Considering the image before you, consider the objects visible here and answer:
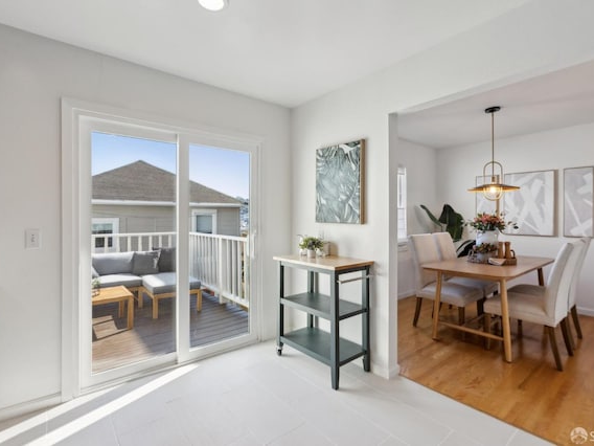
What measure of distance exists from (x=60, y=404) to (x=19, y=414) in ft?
0.66

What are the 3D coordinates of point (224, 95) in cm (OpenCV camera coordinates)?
(-65, -115, 290)

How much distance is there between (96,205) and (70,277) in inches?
20.7

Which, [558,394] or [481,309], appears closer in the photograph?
[558,394]

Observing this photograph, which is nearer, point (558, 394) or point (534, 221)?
point (558, 394)

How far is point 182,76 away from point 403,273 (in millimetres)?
3879

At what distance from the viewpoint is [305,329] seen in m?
3.02

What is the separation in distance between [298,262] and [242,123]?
142cm

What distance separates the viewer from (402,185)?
492 cm

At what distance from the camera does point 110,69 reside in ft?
7.67

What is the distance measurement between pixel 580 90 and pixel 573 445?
290cm

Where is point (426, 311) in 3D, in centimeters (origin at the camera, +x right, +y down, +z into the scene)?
(169, 115, 411)

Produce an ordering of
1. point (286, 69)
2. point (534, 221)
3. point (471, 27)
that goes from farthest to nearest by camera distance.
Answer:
point (534, 221)
point (286, 69)
point (471, 27)

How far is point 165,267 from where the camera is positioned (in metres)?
2.68

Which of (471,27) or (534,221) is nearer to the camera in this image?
(471,27)

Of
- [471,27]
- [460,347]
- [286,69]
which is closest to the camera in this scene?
[471,27]

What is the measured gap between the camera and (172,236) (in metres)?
2.68

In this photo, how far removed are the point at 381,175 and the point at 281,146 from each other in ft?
4.06

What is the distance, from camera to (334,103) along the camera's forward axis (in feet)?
9.55

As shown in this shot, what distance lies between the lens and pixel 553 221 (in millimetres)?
4114

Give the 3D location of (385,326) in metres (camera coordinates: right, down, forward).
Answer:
(0.69, 0.81, 2.48)

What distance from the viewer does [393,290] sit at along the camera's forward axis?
8.13ft

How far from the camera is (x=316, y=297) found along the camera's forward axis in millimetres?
2867
